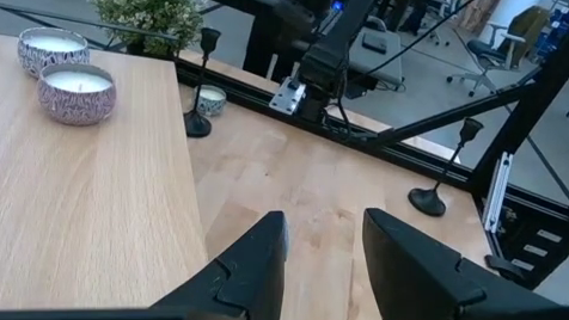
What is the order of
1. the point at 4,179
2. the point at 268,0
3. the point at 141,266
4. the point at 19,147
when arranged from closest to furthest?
1. the point at 141,266
2. the point at 4,179
3. the point at 19,147
4. the point at 268,0

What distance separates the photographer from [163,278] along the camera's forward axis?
0.779 feet

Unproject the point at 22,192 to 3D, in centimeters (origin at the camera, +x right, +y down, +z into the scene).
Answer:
(-17.7, 2.2, 25.9)

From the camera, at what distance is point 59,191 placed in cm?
26.9

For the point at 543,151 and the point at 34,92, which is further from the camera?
the point at 543,151

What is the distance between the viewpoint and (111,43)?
0.64 meters

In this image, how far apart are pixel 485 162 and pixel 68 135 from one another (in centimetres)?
70.4

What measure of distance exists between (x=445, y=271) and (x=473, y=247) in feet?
2.06

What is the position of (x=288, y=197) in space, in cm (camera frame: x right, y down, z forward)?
(0.6, 5.6, 58.3)

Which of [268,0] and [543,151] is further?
[543,151]

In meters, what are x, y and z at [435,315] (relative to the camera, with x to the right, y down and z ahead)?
(0.026, 0.027, 0.066)

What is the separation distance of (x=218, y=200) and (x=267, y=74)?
2.135ft

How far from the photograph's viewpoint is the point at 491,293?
0.06 metres

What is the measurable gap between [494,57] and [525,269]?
4.55 metres

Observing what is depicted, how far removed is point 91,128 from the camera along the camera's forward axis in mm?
338

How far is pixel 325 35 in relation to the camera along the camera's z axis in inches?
27.81

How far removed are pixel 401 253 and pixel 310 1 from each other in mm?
542

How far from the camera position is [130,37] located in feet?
2.05

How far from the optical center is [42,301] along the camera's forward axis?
0.669 feet

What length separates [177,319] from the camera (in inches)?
1.39

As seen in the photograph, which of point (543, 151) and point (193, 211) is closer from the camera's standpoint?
point (193, 211)

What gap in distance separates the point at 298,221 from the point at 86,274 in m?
0.35

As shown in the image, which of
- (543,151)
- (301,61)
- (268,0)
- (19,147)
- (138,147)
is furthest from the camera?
(543,151)
